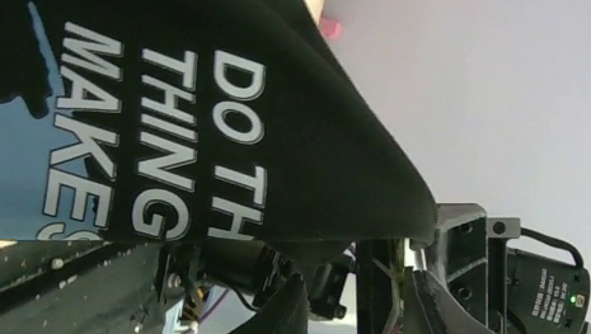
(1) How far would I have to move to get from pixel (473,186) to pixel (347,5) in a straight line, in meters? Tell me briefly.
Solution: The estimated distance from pixel (347,5) to pixel (473,186) is 0.326m.
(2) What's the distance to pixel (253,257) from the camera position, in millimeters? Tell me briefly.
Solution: From the viewpoint of this photo, pixel (253,257) is 560mm away.
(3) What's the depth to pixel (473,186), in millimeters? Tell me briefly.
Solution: The z-distance from the camera to pixel (473,186) is 805mm.
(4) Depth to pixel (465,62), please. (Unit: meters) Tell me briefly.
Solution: In this image, the depth of pixel (465,62) is roughly 0.785m.
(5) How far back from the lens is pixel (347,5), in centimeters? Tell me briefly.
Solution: From the lens, pixel (347,5) is about 82.3cm away.
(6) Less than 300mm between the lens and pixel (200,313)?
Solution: no
